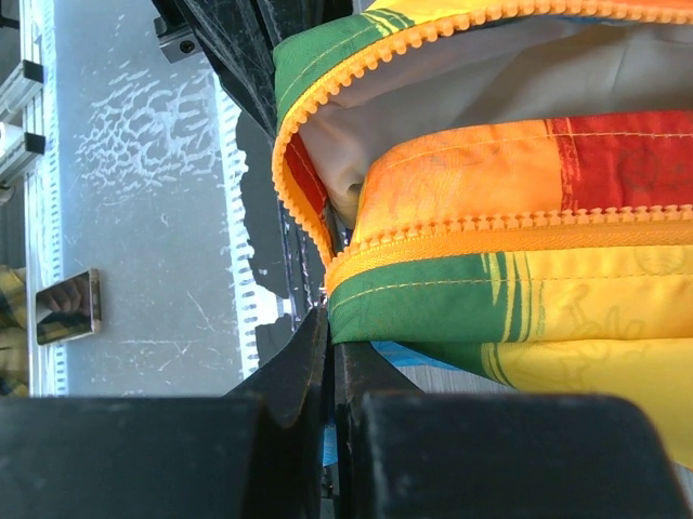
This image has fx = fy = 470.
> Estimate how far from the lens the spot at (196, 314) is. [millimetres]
Roughly 442 millimetres from the viewpoint.
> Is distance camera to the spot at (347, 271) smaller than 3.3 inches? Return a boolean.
False
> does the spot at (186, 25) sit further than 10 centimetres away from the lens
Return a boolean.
True
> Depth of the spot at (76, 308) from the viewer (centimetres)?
Roughly 56.3 centimetres from the viewpoint.
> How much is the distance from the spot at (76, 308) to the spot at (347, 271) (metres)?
Somewhere around 0.555 metres.
